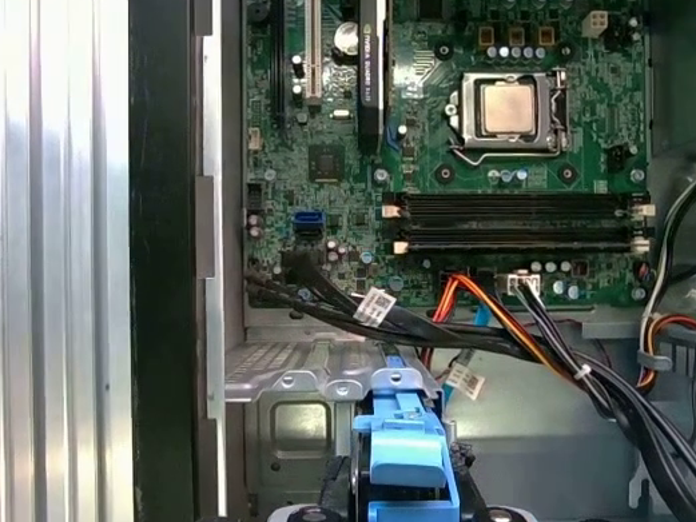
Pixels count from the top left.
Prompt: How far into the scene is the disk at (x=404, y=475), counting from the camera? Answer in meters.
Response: 0.116 m

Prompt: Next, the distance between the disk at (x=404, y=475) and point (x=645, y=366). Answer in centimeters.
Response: 24.0 cm

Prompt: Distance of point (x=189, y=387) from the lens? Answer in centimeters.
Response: 15.9 cm

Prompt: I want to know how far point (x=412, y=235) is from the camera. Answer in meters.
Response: 0.307 m

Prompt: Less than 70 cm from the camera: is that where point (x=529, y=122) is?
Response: yes

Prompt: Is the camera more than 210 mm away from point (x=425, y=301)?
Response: yes

